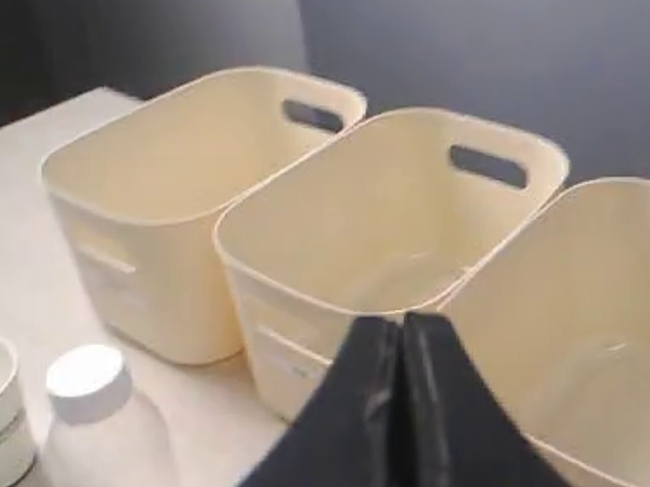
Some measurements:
<question>Looking at this photo, is the spot at pixel (177, 142) or the spot at pixel (595, 214) farther from where the picture was taken? Tell me briefly.</question>
<answer>I think the spot at pixel (177, 142).</answer>
<question>Looking at this photo, is the spot at pixel (411, 56) or the spot at pixel (82, 439) farther from where the picture was taken? Tell me briefly.</question>
<answer>I think the spot at pixel (411, 56).</answer>
<question>Looking at this photo, is the spot at pixel (319, 21) or the spot at pixel (491, 224) farther from where the picture was taken? Tell me briefly.</question>
<answer>I think the spot at pixel (319, 21).</answer>
<question>the depth at the spot at pixel (382, 92)? Tell me briefly.</question>
<answer>1235 millimetres from the camera.</answer>
<question>What is the Euclidean distance between the spot at pixel (177, 142) and the spot at pixel (595, 214)? Tell me briefly.</question>
<answer>Looks like 376 millimetres.</answer>
<question>Estimate how far the spot at pixel (319, 21) lies from the spot at pixel (382, 92) in the physical scene. Tell me briefly.</question>
<answer>~146 millimetres</answer>
